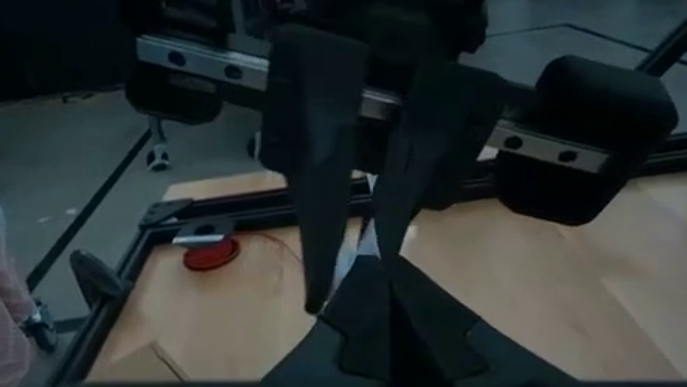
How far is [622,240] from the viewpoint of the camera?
1.678 ft

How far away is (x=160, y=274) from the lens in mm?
563

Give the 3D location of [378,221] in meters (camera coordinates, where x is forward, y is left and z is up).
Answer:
(0.126, -0.009, -0.007)

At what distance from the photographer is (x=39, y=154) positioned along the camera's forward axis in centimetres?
320.6

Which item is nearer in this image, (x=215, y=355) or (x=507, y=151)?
(x=507, y=151)

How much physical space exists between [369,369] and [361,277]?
0.031 m

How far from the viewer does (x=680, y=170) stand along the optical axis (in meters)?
0.618

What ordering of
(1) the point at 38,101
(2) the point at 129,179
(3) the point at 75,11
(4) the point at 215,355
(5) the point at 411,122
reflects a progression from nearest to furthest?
(5) the point at 411,122
(4) the point at 215,355
(2) the point at 129,179
(3) the point at 75,11
(1) the point at 38,101

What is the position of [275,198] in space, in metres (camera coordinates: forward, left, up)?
(0.654, 0.088, -0.006)

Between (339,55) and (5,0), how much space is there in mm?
4752

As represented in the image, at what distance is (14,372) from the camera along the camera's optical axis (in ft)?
3.693

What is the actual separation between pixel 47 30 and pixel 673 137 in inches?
176.34

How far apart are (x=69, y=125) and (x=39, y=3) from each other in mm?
1050

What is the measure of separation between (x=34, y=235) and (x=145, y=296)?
2075mm

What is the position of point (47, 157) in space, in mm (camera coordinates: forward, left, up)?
(3124, 1865, 225)

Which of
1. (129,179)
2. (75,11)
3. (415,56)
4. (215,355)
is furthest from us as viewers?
(75,11)

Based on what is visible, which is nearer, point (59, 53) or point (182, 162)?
point (182, 162)

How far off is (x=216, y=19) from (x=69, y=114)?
435.2 centimetres

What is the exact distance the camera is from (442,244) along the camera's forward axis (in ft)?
1.793

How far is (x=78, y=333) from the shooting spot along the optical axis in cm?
46.2

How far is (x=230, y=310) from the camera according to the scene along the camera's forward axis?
19.46 inches

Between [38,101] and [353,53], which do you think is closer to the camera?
[353,53]

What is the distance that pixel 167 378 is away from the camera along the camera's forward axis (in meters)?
0.351
